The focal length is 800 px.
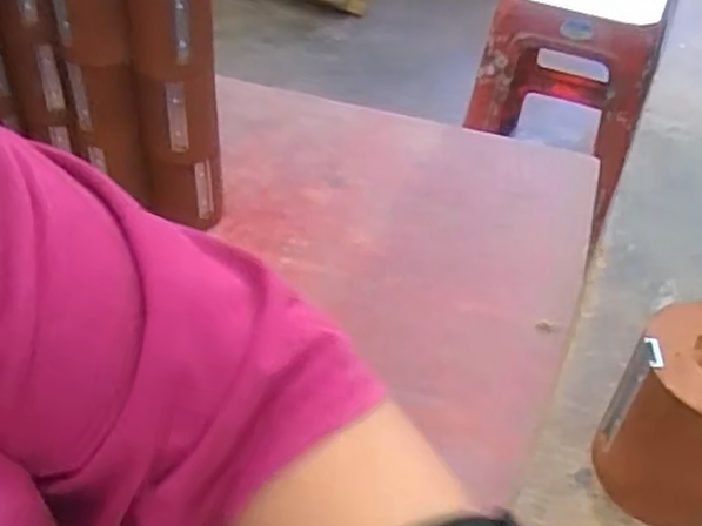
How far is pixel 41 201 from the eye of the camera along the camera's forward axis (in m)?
0.216

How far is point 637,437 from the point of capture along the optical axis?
40.6 cm

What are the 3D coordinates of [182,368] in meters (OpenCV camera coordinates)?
(-0.048, 0.030, 0.233)

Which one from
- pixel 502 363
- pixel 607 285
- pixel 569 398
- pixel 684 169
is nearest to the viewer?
pixel 569 398

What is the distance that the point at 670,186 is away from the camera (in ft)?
2.121

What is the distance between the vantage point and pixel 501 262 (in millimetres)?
921

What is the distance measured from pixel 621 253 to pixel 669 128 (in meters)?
0.188

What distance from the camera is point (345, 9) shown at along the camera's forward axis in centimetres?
223.1

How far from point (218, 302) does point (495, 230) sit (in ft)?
2.468

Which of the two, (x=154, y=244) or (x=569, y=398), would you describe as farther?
(x=569, y=398)

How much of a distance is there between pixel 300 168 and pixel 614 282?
21.26 inches

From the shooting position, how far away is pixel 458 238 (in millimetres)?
946

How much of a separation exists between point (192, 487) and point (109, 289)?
6.6 cm

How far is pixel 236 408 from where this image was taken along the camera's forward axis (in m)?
0.241

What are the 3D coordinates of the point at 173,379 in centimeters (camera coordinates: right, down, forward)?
(-5.0, 3.3, 23.2)

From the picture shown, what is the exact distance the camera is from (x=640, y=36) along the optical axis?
4.236 ft

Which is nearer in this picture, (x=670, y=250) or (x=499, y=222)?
(x=670, y=250)

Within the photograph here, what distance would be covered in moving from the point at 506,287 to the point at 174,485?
0.693 meters

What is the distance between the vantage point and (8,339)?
209 millimetres

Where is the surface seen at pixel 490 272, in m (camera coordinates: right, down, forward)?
(0.160, 0.011, 0.908)

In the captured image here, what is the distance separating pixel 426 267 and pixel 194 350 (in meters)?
0.686

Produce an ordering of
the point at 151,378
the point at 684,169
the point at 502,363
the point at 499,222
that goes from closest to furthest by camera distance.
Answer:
1. the point at 151,378
2. the point at 684,169
3. the point at 502,363
4. the point at 499,222
